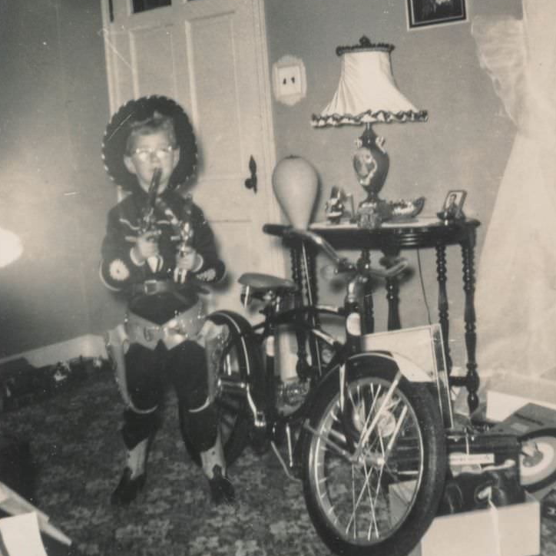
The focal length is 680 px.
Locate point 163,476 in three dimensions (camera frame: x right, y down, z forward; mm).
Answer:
(-406, 702, 2423)

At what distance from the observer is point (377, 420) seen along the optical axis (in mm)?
1755

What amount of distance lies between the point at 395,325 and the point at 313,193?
649 mm

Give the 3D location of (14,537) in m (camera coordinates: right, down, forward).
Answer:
(-0.48, 0.48, 1.27)

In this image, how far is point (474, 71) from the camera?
9.10ft

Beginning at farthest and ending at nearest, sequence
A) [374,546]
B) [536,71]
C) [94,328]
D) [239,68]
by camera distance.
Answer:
[94,328] > [239,68] > [536,71] > [374,546]

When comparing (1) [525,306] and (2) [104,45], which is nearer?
(1) [525,306]

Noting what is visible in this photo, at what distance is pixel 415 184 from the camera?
2996mm

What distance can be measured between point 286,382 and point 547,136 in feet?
4.54

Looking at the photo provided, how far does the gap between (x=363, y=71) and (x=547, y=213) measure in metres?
0.92

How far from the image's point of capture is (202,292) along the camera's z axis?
3.56 metres

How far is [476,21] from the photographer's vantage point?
2.73 m

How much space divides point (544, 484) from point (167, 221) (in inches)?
54.4

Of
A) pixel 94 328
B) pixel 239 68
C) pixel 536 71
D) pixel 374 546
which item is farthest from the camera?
pixel 94 328

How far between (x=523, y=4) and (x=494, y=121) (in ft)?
1.48

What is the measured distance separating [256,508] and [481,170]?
1641mm

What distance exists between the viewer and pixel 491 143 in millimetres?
2794

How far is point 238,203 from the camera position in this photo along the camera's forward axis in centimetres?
345

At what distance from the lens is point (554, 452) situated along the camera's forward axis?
2072 mm

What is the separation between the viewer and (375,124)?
3.04 m

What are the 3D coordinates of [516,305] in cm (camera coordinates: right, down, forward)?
(98, 11, 280)

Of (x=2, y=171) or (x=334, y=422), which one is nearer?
(x=334, y=422)
